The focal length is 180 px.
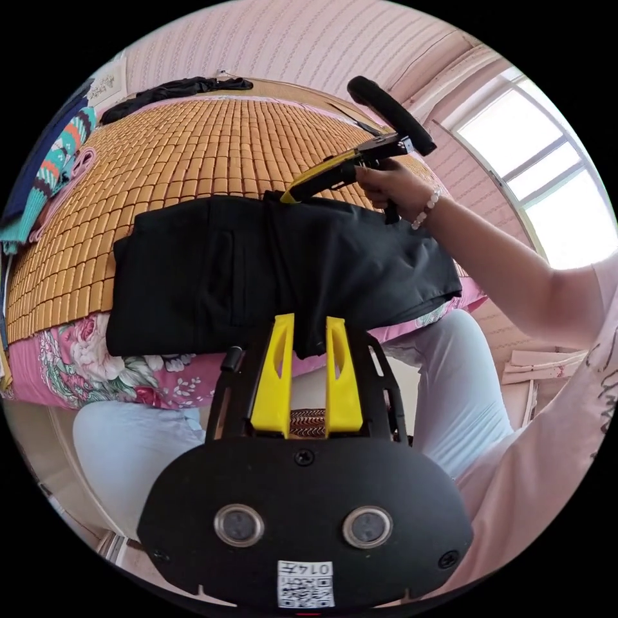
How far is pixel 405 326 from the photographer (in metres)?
0.307

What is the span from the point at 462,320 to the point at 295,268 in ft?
1.323

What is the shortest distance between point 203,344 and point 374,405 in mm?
147

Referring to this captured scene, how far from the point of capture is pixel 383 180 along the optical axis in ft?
0.557

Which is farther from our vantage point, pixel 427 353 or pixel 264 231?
pixel 427 353

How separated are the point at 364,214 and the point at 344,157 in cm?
12.2

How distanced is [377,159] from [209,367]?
0.314 m

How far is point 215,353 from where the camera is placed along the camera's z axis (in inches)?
6.64

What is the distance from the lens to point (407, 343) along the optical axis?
0.459m

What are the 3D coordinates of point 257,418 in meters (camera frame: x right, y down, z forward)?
(-0.020, 0.039, 0.061)

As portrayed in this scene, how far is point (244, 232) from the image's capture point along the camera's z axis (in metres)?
0.189

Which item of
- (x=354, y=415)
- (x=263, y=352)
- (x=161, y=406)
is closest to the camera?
(x=354, y=415)

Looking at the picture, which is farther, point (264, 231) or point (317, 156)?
point (317, 156)

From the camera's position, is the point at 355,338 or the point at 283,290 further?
the point at 283,290

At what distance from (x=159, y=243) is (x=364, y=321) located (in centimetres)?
26.0

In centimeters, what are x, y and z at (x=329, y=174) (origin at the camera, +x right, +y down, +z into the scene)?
(2.2, -16.8, 17.6)

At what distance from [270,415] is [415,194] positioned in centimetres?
25.6

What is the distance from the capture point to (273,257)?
0.197m

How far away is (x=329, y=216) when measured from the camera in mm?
235

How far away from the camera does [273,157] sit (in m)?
0.278

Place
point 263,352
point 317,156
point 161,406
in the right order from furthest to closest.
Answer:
point 317,156 > point 161,406 > point 263,352

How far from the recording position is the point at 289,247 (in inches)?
8.12

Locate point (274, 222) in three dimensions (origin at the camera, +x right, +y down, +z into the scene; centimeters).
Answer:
(-4.5, -11.6, 20.5)
